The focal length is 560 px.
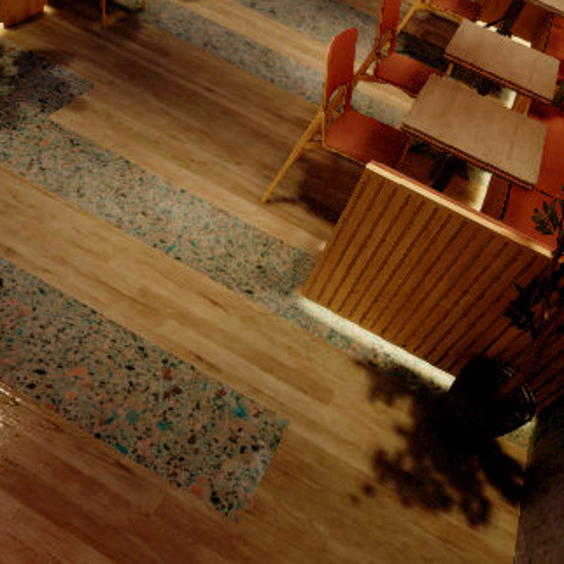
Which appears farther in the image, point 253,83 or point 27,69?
point 253,83

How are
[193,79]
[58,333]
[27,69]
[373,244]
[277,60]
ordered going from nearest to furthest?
[58,333], [373,244], [27,69], [193,79], [277,60]

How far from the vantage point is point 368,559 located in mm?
2020

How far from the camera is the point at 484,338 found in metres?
2.54

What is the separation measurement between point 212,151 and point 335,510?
7.26ft

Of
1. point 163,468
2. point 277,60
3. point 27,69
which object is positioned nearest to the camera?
point 163,468

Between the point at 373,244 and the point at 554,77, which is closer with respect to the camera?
the point at 373,244

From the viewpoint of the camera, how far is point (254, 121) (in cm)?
381

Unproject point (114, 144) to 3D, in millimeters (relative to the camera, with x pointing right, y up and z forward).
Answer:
(-974, 780, 3200)

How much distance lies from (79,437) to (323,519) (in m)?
0.96

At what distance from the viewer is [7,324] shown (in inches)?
86.2

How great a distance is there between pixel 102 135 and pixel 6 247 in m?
1.05

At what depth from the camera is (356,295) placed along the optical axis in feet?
8.71

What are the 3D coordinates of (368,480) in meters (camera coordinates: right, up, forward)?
(0.34, -0.80, 2.24)

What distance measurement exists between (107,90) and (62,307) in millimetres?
1796

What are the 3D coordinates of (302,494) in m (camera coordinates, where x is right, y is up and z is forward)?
(0.07, -0.82, 2.11)

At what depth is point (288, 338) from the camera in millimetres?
2616

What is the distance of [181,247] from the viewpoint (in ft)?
9.20

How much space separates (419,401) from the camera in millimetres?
2609

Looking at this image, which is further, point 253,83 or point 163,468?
point 253,83

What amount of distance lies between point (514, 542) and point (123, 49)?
3.72 metres

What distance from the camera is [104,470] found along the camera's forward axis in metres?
1.92

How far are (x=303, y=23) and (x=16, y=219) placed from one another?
3468mm
